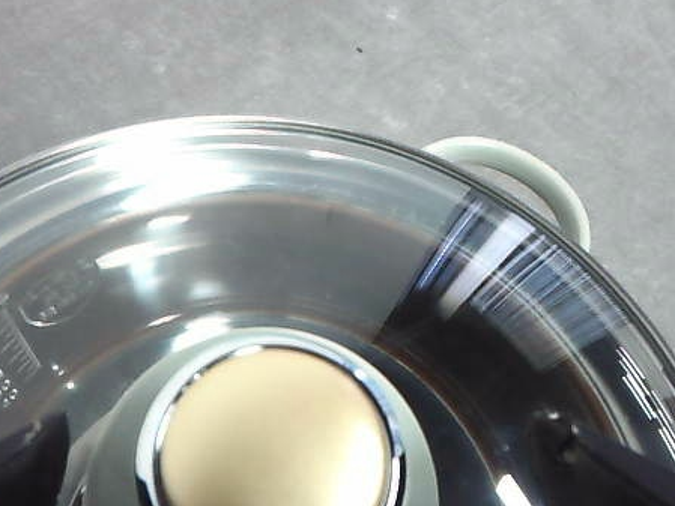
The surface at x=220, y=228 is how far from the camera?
Somewhere near 231mm.

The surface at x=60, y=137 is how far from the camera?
Somewhere near 376mm.

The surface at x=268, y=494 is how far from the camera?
Somewhere near 113mm.

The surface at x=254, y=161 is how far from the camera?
Somewhere near 228mm.

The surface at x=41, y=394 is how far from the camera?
Somewhere near 213mm.

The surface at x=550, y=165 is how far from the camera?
Somewhere near 414mm.

